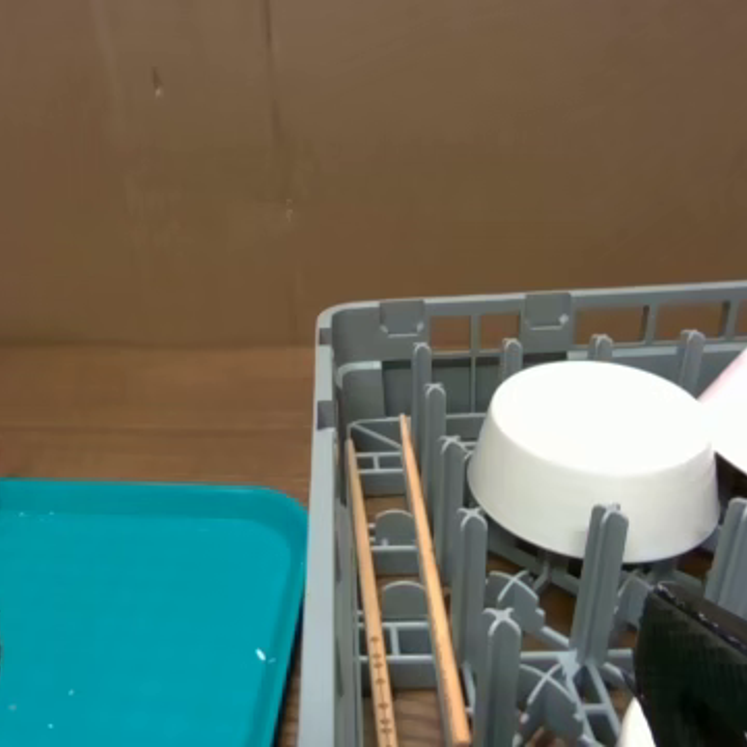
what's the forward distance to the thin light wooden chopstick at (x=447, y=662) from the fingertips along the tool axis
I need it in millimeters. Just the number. 121
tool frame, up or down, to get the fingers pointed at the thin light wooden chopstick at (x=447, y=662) down
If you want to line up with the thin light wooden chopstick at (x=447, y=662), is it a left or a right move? right
